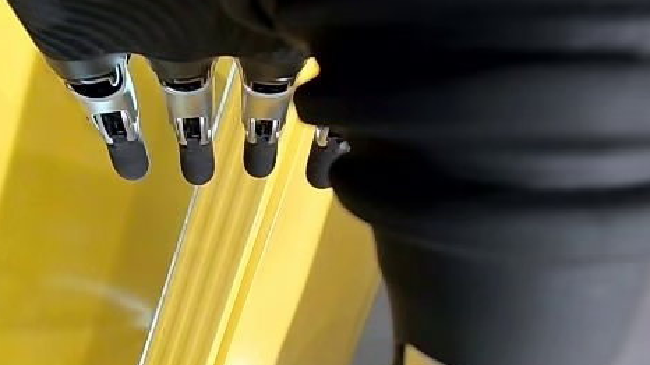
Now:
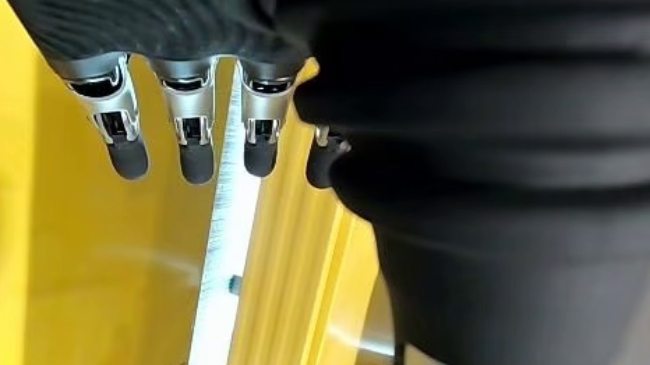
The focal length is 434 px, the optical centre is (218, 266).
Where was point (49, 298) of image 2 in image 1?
out of view
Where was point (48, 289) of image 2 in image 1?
out of view
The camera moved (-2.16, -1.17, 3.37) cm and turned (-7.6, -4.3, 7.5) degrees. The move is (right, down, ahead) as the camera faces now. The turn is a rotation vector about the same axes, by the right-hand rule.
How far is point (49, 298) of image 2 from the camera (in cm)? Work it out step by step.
In image 1: out of view, so can't triangulate
Depth ≈ 42.6 cm
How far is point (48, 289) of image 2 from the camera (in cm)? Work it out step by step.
In image 1: out of view, so can't triangulate
Depth ≈ 42.2 cm
